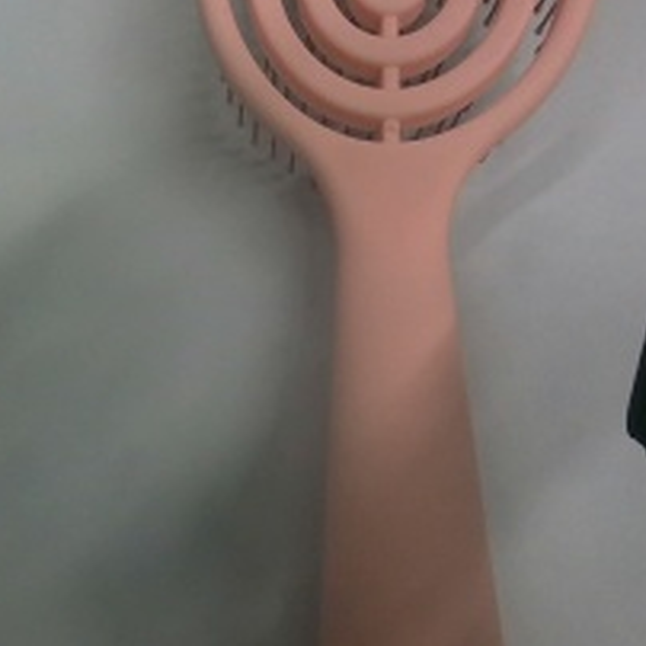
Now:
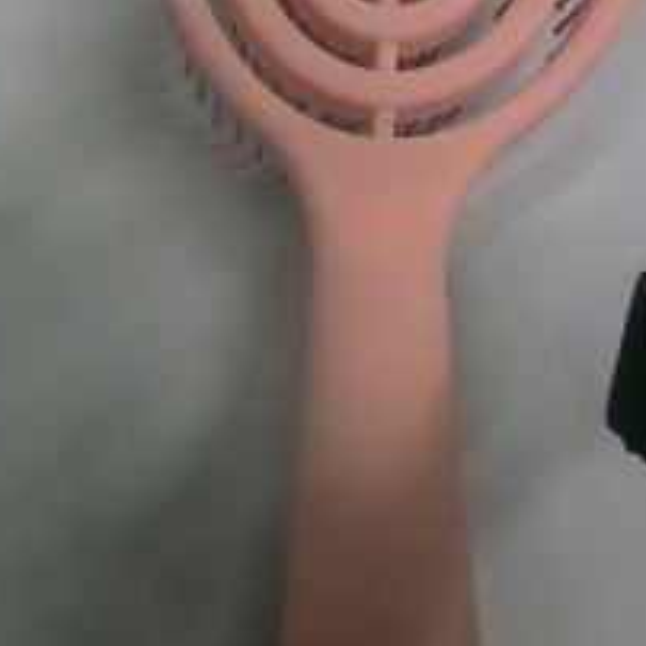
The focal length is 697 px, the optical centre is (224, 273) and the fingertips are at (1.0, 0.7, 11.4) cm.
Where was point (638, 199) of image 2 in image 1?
[628, 195]
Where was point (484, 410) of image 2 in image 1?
[500, 411]
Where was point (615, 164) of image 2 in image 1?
[604, 164]
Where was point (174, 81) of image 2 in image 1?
[219, 107]
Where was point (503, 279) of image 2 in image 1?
[507, 267]
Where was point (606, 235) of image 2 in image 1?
[600, 227]
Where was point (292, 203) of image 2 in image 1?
[322, 208]
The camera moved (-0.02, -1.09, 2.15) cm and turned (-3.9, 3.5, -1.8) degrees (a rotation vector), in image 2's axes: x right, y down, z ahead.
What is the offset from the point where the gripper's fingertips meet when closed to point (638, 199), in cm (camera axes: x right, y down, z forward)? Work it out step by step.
Match in image 1: (628, 195)
Lens distortion: small
Corrected for the turn = (628, 195) rotated by (3.9, -3.5, 1.8) degrees = (579, 162)
Disparity in x = 579 - 638 = -59 px
Pixels from centre = 579 - 224 = 355 px
Depth = (focal length · move right - pixels from centre · move ahead) / disparity = (697 · (-0.02) - 355 · 2.15) / (-59) = (-13.94 - 763.25) / (-59) = -777.19 / (-59) = 13.2 cm
Right of the camera = (x - centre x) · depth / focal length = (638 - 224) · 13.2 / 697 = 7.8 cm
Down from the camera = (y - centre y) · depth / focal length = (199 - 273) · 13.2 / 697 = -1.4 cm
From the fingertips = (right, down, depth) - fingertips = (7.8, -1.4, 13.2) - (1.0, 0.7, 11.4) = (6.8, -2.1, 1.8) cm
Would the fingertips close on that exact spot? no
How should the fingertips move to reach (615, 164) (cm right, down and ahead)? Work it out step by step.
Match in image 1: (604, 164)
Lens distortion: small
Corrected for the turn = (604, 164) rotated by (3.9, -3.5, 1.8) degrees = (559, 130)
Disparity in x = 559 - 615 = -56 px
Pixels from centre = 559 - 224 = 335 px
Depth = (focal length · move right - pixels from centre · move ahead) / disparity = (697 · (-0.02) - 335 · 2.15) / (-56) = (-13.94 - 720.25) / (-56) = -734.19 / (-56) = 13.1 cm
Right of the camera = (x - centre x) · depth / focal length = (615 - 224) · 13.1 / 697 = 7.3 cm
Down from the camera = (y - centre y) · depth / focal length = (164 - 273) · 13.1 / 697 = -2.0 cm
From the fingertips = (right, down, depth) - fingertips = (7.3, -2.0, 13.1) - (1.0, 0.7, 11.4) = (6.3, -2.7, 1.7) cm
Would the fingertips close on that exact spot? no
